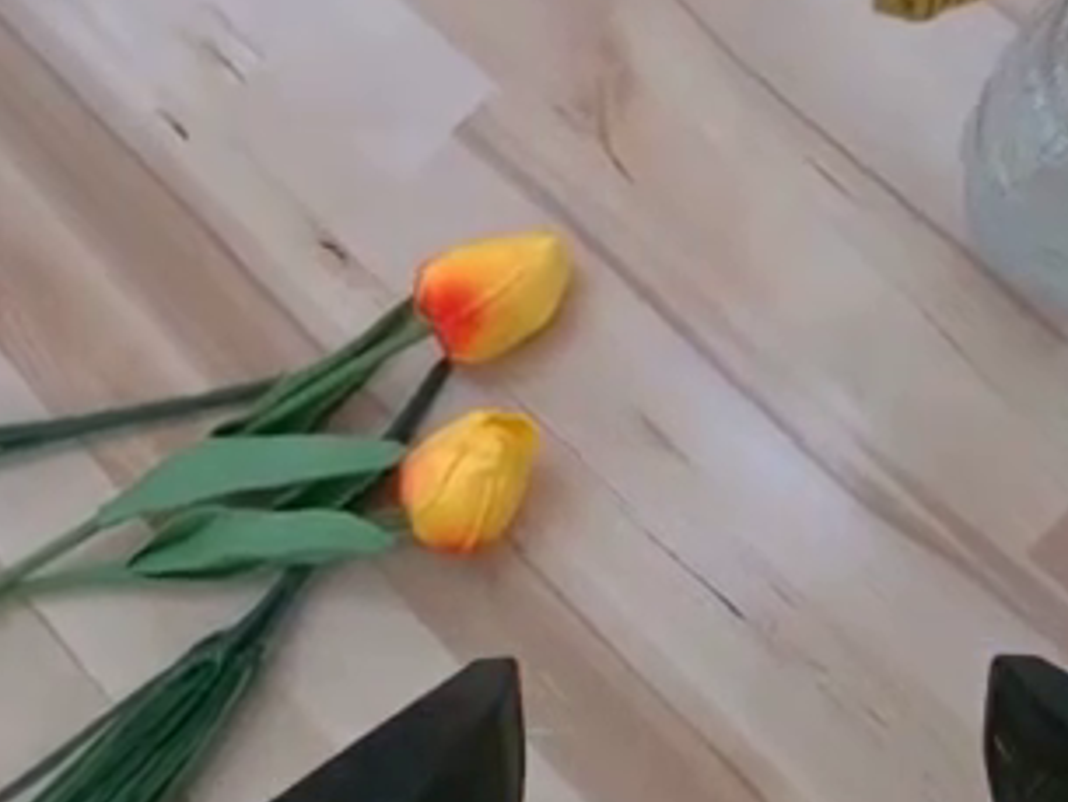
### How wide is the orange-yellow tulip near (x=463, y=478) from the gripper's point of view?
roughly 1.3 in

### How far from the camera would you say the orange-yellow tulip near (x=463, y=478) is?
roughly 11.8 in

